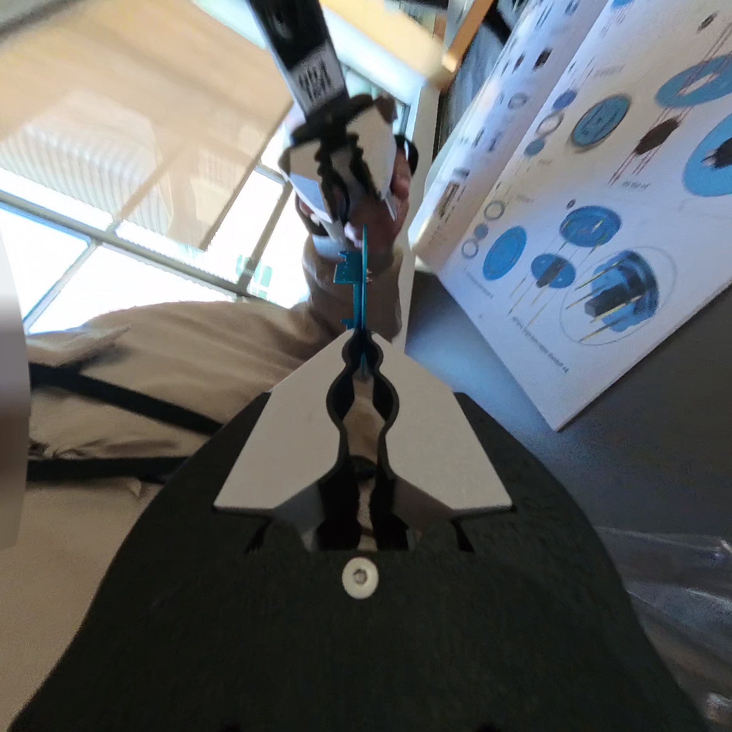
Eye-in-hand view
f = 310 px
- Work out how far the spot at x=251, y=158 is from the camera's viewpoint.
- The depth is 7.1 feet.
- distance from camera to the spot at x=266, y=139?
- Around 7.5 feet.
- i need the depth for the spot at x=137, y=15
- 7.2 feet, roughly.
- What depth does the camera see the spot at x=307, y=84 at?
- Its depth is about 0.8 feet.
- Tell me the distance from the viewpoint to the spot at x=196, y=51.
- I'd estimate 7.6 feet.
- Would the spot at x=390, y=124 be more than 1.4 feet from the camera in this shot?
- No.
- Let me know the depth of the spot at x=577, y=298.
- Its depth is about 0.5 feet.
